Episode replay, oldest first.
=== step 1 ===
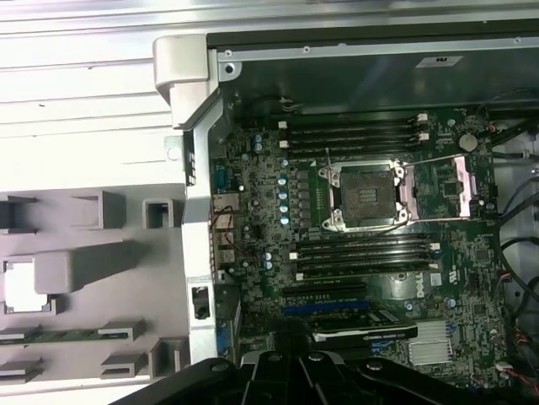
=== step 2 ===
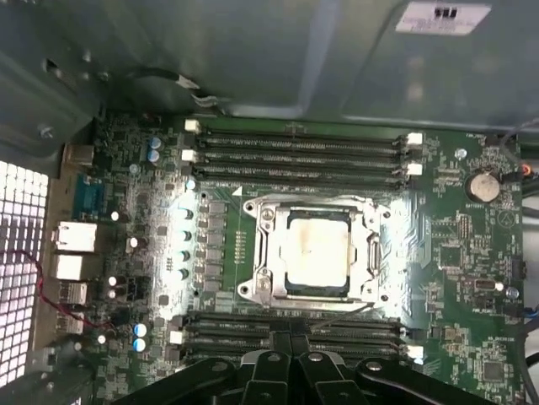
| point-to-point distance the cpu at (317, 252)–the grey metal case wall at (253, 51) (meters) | 0.128 |
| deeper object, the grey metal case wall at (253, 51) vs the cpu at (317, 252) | cpu |
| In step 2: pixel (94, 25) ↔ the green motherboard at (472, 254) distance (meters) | 0.261 |
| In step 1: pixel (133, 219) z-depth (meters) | 0.366 |
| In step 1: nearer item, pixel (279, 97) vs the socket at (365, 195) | pixel (279, 97) |
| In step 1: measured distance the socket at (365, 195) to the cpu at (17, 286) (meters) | 0.379 |
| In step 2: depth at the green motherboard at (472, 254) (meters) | 0.230 |
